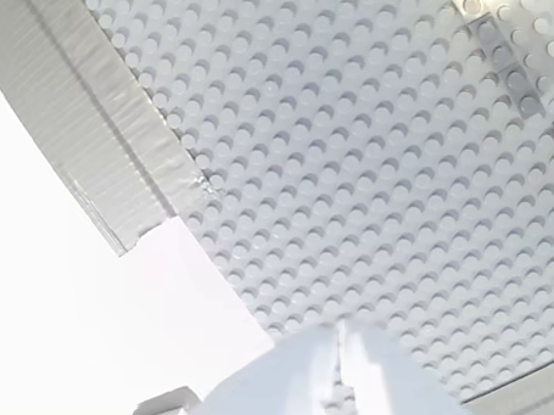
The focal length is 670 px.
**How far are the spot at pixel (x=499, y=168) and the grey baseplate at pixel (x=369, y=124) from each other, in metres?**
0.042 m

**Roughly how far is the spot at pixel (x=106, y=307) from the spot at pixel (x=553, y=359) in the actual scene, in metres?**
0.169 m

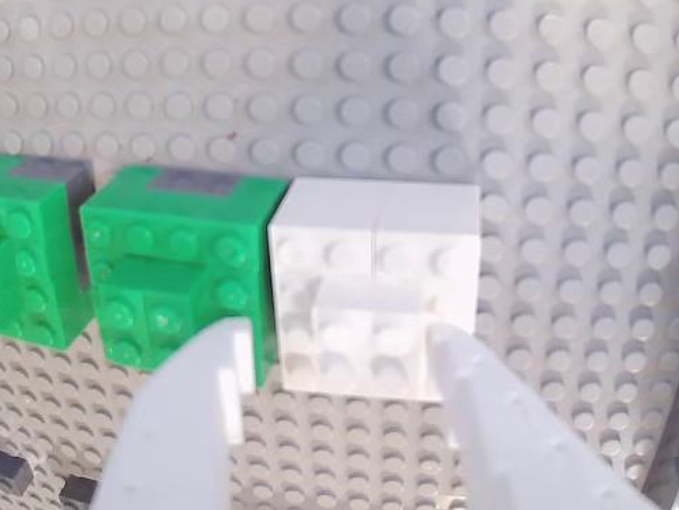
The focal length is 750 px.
**How far are the white brick at pixel (x=375, y=270) and the spot at pixel (x=295, y=368) from each other, in metres?**
0.025 m

**Roughly how far is the spot at pixel (x=629, y=57) from the spot at pixel (x=154, y=338) in the actual scene, in metres?**
0.092 m

